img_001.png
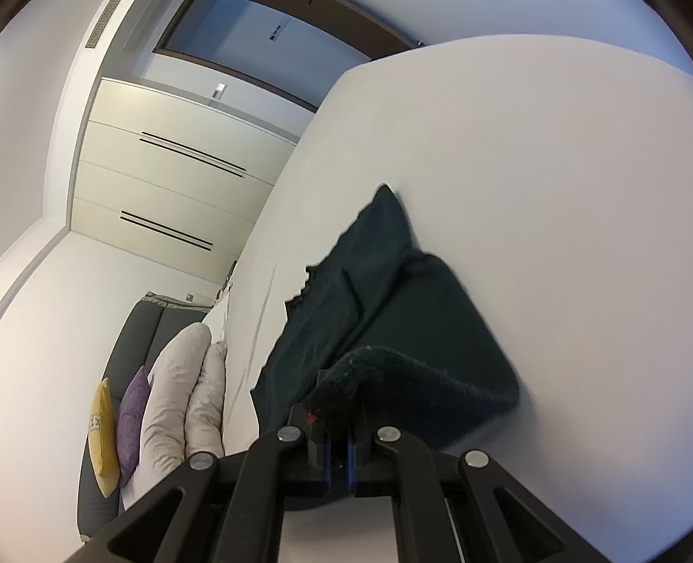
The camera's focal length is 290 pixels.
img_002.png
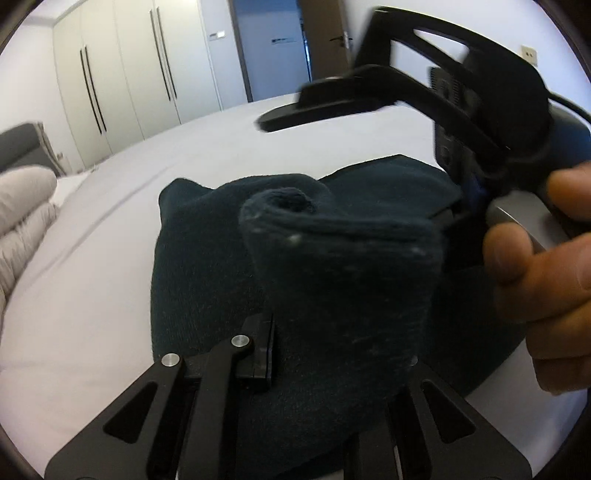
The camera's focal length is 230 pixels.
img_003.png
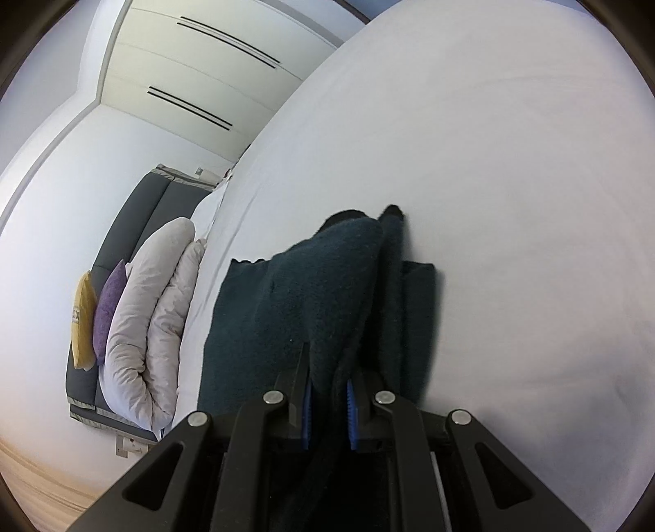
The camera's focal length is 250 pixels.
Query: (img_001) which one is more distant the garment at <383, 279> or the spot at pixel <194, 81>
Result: The spot at pixel <194, 81>.
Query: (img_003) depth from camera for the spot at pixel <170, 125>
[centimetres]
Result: 197.8 centimeters.
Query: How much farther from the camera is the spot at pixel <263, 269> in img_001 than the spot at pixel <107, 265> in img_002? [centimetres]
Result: 79.7 centimeters.
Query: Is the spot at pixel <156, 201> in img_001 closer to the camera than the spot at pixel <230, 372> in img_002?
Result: Nope.
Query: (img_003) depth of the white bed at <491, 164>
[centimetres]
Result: 13.1 centimeters.
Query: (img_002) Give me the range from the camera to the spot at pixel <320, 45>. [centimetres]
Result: 200.9 centimeters.
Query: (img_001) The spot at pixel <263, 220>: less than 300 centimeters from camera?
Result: Yep.
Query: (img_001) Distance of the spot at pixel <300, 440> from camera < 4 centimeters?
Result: Nope.
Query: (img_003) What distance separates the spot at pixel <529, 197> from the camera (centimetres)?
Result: 10.5 centimeters.
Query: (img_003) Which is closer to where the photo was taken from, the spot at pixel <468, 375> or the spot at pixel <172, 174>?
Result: The spot at pixel <468, 375>.
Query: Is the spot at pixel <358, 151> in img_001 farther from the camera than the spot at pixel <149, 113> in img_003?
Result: Nope.
